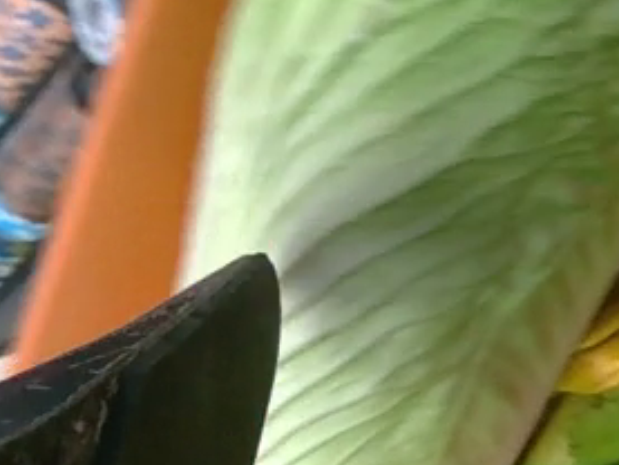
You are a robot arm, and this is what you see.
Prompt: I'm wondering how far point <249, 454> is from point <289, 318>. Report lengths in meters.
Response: 0.029

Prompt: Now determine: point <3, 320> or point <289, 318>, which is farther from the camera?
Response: point <3, 320>

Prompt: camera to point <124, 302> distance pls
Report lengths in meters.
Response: 0.217

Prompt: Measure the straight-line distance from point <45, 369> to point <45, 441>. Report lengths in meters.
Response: 0.021

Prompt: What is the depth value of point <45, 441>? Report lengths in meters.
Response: 0.089

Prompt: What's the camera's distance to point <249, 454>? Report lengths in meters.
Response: 0.142

